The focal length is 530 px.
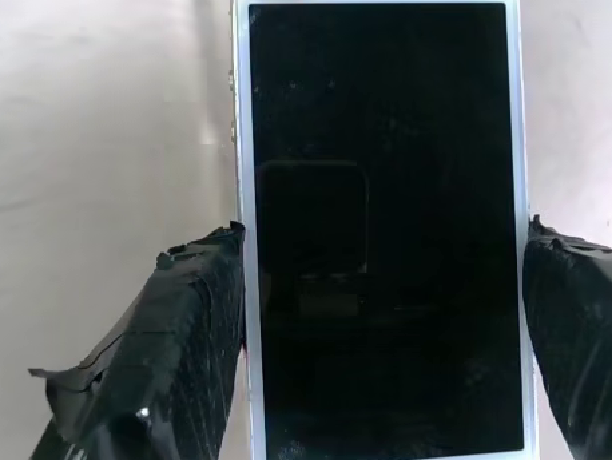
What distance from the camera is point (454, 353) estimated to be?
9.4 cm

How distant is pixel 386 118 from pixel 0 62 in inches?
3.53

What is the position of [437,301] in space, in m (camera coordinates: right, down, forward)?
(0.024, 0.013, 0.094)

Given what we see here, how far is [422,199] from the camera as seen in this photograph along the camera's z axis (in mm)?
95

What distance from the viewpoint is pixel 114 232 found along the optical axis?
12.0 centimetres

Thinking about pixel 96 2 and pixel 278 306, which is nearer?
pixel 278 306

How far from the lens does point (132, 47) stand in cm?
12.2

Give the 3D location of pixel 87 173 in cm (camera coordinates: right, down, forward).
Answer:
(-4.9, -1.3, 12.0)

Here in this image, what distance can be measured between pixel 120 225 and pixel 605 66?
0.13m

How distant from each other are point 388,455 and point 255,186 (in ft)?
0.17

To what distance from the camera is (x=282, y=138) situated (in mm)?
95

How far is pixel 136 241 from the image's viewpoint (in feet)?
0.39

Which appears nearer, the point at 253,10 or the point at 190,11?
the point at 253,10

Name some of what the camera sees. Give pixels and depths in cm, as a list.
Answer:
- white smartphone (378, 222): 9.4 cm

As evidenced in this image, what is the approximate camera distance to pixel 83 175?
0.12 m

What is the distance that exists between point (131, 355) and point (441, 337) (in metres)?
0.06

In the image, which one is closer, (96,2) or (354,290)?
(354,290)

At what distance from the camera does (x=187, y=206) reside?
0.12 m
